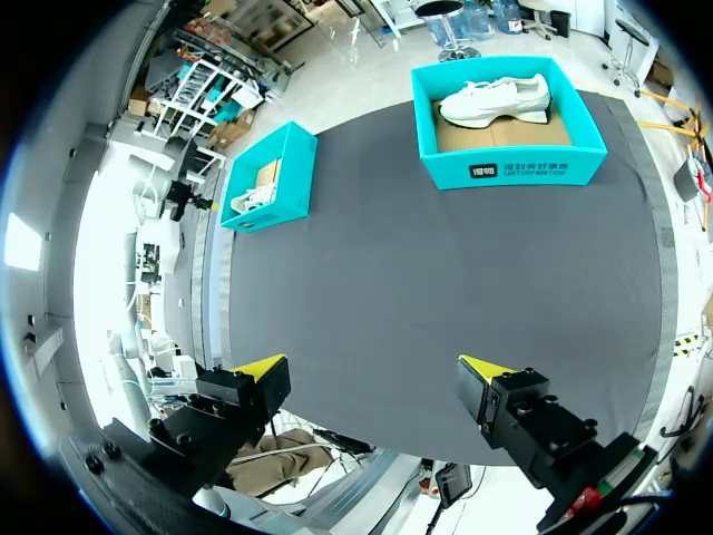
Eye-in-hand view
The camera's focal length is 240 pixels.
Question: Checking: how far is the spot at pixel [393, 76] from my camera right now?
Answer: 153 centimetres

Question: Report the depth value at the spot at pixel [429, 124].
Answer: 45 centimetres

Question: distance camera the spot at pixel [515, 263]
Answer: 41 centimetres

Question: camera to the spot at pixel [231, 191] longer than camera to the spot at pixel [519, 308]? (Y/N)
Answer: Y

